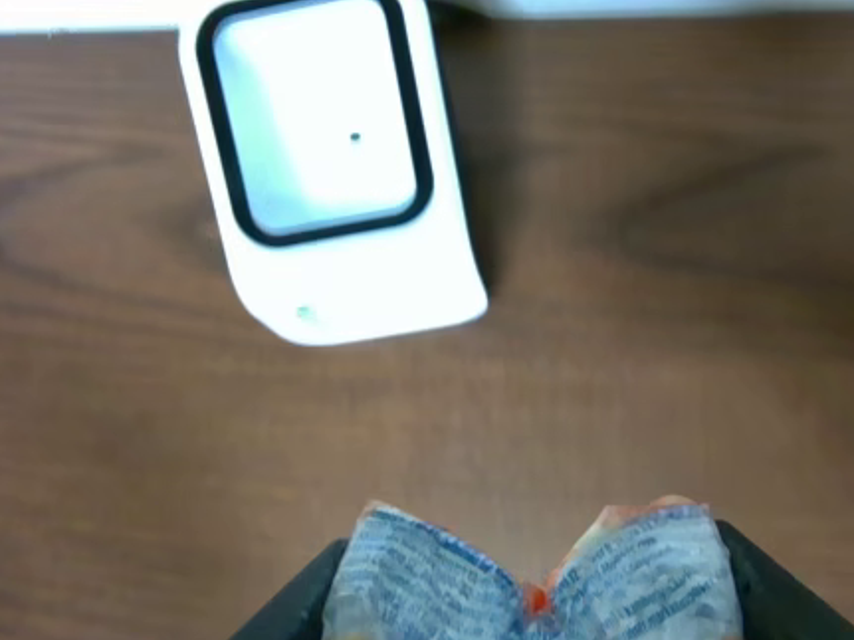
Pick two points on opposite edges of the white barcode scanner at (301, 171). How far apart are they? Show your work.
Real size ≈ 8.3 cm
Endpoints: (211, 190), (450, 141)
Size in pixels = √((450 − 211)² + (190 − 141)²) = 244 px
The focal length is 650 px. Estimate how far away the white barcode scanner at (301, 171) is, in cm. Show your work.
Depth = focal length × real size / size in pixels = 650 × 8.3 / 244 = 22.1 cm
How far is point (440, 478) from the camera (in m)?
0.275
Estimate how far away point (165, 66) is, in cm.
31.9
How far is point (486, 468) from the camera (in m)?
0.274
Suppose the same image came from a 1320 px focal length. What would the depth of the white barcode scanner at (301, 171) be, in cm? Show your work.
Depth = focal length × real size / size in pixels = 1320 × 8.3 / 244 = 44.9 cm
